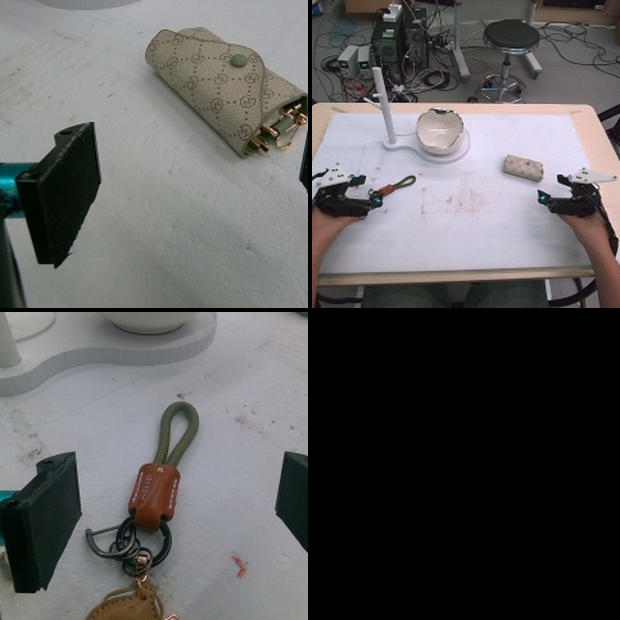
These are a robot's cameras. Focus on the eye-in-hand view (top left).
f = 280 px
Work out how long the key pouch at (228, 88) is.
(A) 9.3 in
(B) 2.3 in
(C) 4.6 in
(C)
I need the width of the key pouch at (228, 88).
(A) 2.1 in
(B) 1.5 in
(A)
